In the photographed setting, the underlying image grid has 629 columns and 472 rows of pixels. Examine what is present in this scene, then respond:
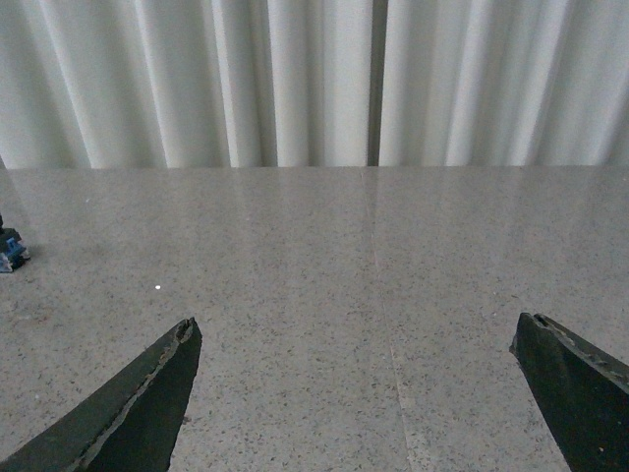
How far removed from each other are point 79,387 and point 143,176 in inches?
17.32

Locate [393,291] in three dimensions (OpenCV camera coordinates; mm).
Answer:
(75, 48, 371)

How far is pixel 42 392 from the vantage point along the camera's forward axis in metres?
0.28

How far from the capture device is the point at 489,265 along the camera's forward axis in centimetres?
40.4

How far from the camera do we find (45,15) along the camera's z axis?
0.57 meters

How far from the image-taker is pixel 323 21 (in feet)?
1.96

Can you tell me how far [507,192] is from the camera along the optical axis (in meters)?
0.57

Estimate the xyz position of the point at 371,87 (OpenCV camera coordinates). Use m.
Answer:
(0.094, -0.252, 0.640)

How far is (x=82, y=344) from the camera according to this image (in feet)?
1.04

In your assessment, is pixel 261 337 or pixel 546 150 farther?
pixel 546 150

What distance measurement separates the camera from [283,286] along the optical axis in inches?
14.99

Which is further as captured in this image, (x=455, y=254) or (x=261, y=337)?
(x=455, y=254)

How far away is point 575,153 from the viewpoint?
26.50 inches

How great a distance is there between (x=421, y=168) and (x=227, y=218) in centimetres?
33.9

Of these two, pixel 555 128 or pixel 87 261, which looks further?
pixel 555 128

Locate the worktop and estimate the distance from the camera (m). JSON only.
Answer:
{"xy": [314, 256], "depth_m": 0.427}

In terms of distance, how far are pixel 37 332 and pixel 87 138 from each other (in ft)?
1.48
